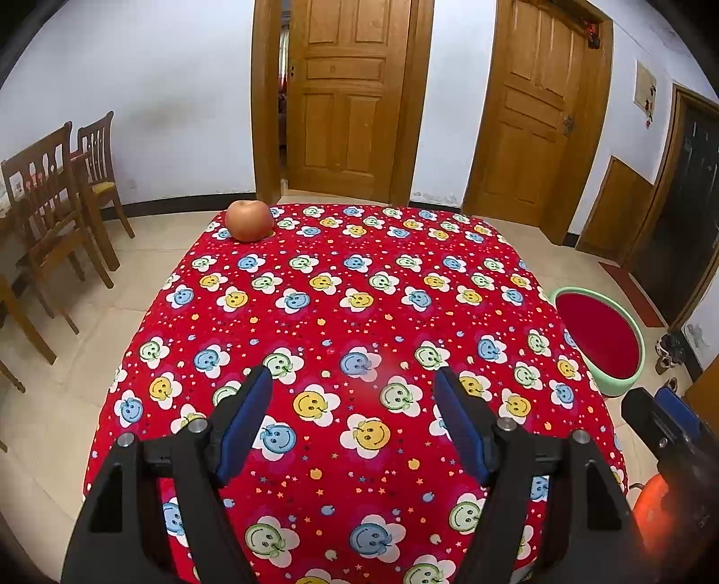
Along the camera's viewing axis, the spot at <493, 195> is 177cm out.
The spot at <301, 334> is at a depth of 27cm.
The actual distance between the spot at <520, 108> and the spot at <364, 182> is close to 126cm.
